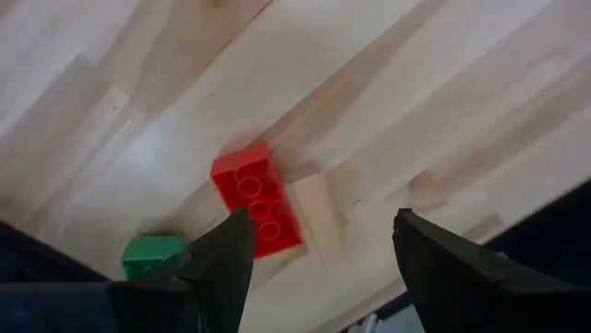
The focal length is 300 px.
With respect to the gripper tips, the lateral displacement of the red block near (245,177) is 3.9 cm to the left.
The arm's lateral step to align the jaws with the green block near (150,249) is 10.2 cm to the left.
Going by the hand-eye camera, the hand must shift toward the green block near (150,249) down.
